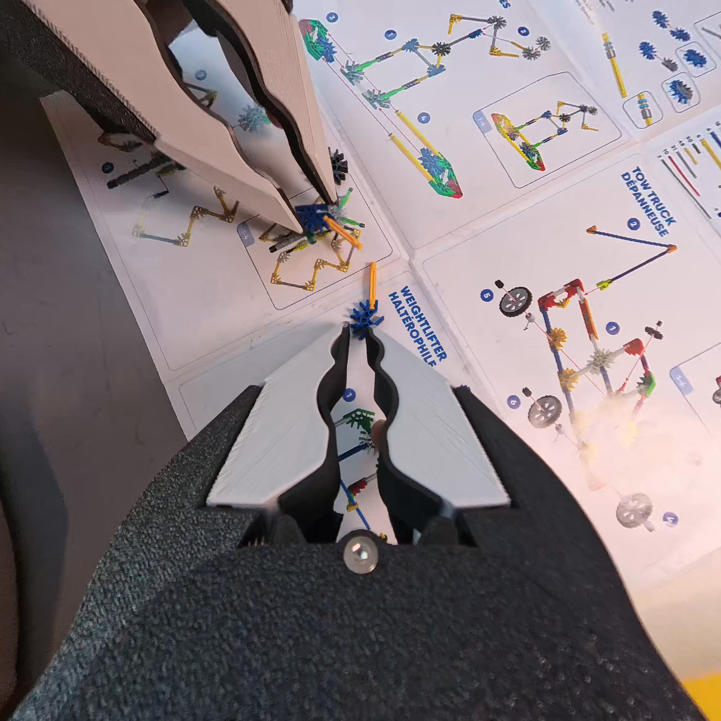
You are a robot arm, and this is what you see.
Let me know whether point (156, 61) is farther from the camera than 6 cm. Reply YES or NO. YES
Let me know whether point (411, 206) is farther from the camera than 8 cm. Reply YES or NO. YES
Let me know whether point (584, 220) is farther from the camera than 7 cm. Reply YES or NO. YES
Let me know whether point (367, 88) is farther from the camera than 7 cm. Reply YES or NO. YES
